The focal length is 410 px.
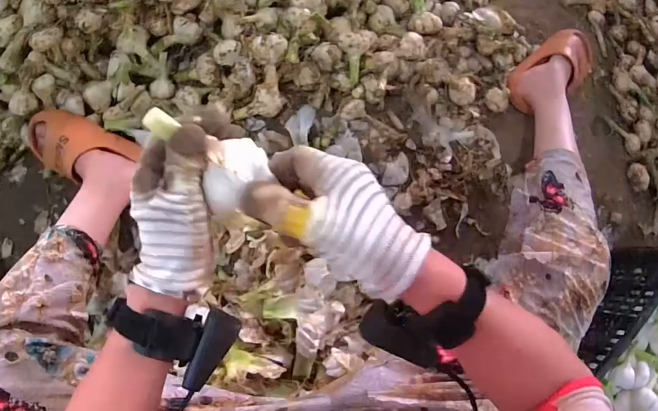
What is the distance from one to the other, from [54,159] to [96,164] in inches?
3.70

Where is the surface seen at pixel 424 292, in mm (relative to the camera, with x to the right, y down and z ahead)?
(65, 56, 262)

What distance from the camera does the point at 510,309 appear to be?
27.2cm

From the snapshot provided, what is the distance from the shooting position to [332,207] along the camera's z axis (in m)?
0.250

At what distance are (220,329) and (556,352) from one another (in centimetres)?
27.5

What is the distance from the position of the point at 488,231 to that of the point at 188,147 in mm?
579

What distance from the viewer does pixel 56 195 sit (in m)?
0.616

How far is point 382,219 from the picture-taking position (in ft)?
0.854

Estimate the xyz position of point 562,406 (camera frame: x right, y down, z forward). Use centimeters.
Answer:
(18.4, 13.9, 24.2)

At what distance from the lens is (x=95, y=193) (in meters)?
0.509

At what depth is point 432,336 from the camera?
282 millimetres

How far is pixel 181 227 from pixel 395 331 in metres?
0.172

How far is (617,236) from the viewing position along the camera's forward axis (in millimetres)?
727

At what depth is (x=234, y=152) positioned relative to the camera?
0.919 ft

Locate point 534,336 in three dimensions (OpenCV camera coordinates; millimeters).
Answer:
(159, 91, 266)

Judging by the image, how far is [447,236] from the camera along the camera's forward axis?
0.677 m
